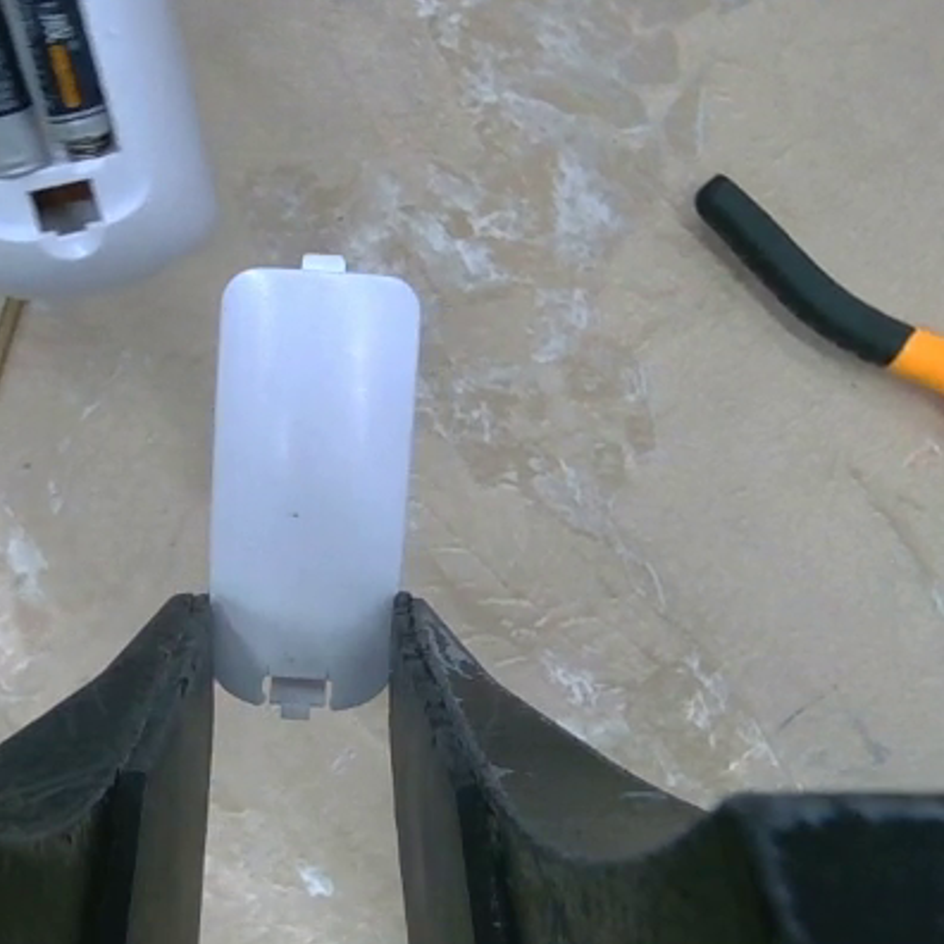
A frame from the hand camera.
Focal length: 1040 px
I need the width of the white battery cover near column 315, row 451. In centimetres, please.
About 2.7 cm.
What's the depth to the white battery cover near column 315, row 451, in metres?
About 0.141 m.
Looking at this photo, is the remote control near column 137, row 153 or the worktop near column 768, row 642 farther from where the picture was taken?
The worktop.
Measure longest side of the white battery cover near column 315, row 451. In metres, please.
About 0.064 m.
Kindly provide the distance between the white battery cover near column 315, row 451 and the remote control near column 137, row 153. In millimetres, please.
About 58 mm.
